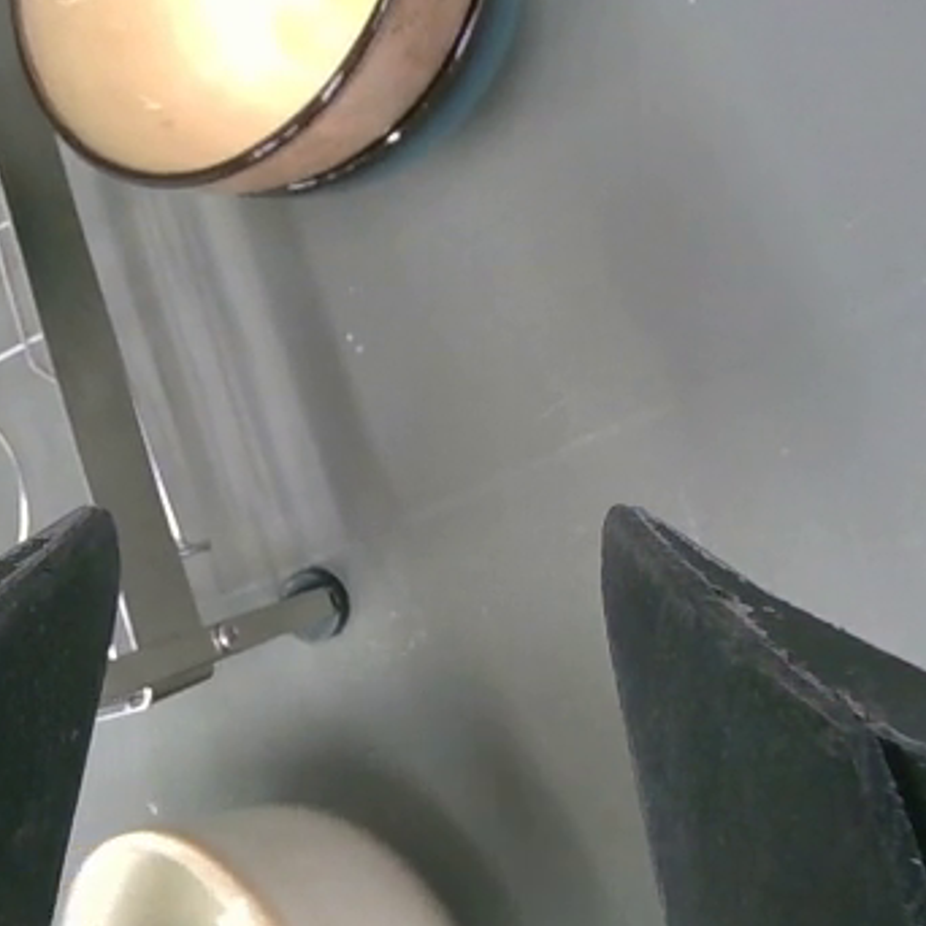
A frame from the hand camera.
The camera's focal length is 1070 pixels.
What's the left-right separation from the fingertips to the beige bowl located at [272, 913]? [cm]
Estimate: 2.4 centimetres left.
the tan bowl located at [147, 90] less than 34 centimetres from the end effector fingertips
(Y/N)
Y.
